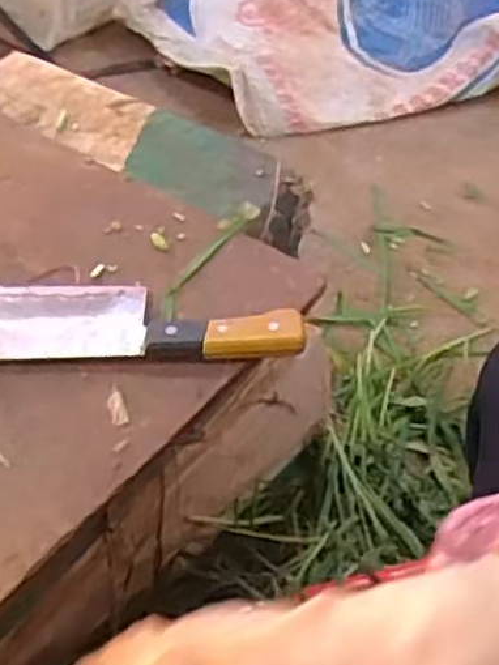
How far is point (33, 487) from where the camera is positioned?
0.473m

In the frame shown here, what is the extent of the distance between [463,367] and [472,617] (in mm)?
753

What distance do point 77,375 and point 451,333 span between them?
0.664 m

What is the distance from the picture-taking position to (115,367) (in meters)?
0.529

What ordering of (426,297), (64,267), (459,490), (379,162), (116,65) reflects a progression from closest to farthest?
(64,267)
(459,490)
(426,297)
(379,162)
(116,65)

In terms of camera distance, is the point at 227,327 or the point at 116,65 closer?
the point at 227,327

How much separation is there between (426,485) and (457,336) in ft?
0.827

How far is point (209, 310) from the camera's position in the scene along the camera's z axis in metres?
0.564

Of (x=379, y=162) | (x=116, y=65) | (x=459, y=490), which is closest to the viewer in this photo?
(x=459, y=490)

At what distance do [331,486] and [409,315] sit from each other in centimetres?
31.2

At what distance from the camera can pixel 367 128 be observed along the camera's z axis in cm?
136.8

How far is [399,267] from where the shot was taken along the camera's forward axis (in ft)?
3.811

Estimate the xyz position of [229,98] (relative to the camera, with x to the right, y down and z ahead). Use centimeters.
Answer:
(-3.5, -37.6, 140.4)

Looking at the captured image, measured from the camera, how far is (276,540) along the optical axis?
31.52 inches

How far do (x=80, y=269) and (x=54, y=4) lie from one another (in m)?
1.011

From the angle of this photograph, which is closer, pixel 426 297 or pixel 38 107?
pixel 38 107

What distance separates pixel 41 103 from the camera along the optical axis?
2.439 feet

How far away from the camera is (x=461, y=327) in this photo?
1.094 m

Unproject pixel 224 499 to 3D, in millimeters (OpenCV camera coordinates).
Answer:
(-23, 149, 761)

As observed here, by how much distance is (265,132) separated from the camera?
1.339 meters

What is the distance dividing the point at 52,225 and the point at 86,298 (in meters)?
0.085

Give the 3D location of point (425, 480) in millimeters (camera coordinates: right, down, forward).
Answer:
(181, 154, 902)

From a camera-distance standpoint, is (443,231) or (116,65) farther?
(116,65)
